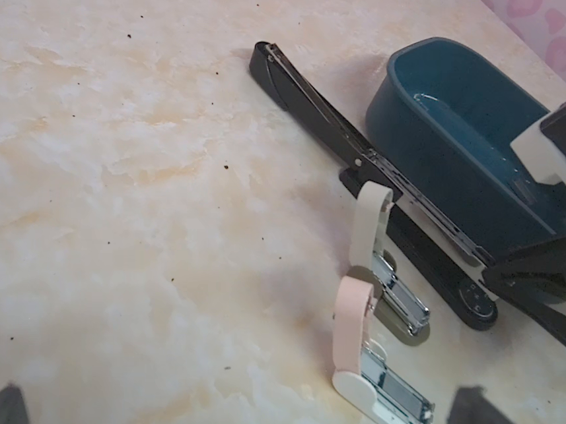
Need the camera-distance difference: the point at 330,264 minus the point at 190,279. A rough figure will do. Answer in a sentence.
It's 52 mm farther away.
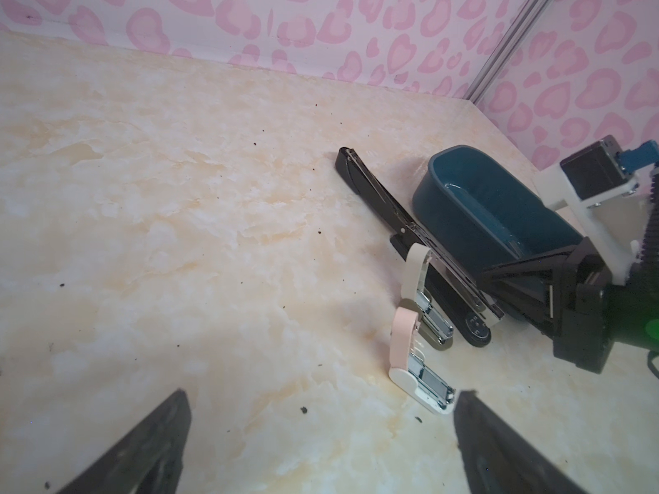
Need the camera-distance difference: the point at 549,21 minus the point at 214,438. A rough figure will do. Answer in a sentence.
It's 468 mm farther away.
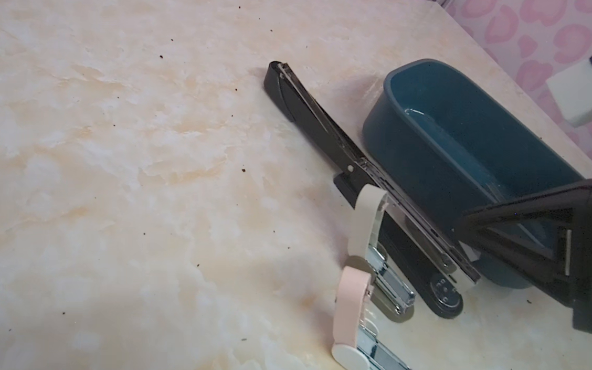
Need the camera-distance difference: the point at 257,20 minus the point at 286,363. A rough figure will do. Answer in a sentence.
It's 243 mm farther away.
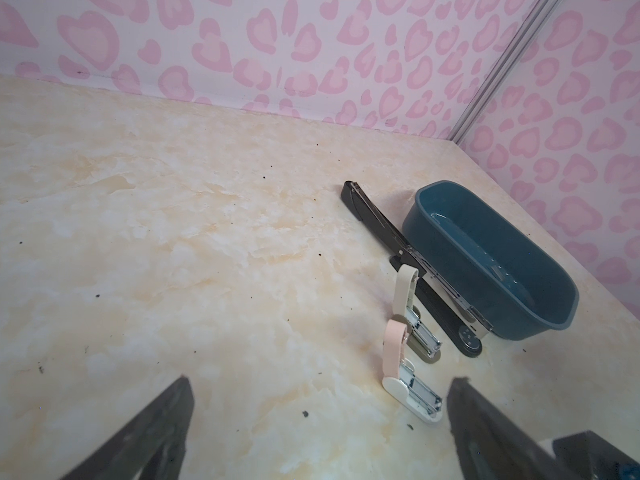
Need the camera-distance difference: the point at 626,83 minus the point at 486,251. A rough figure will do. Answer in a sentence.
It's 85 mm farther away.
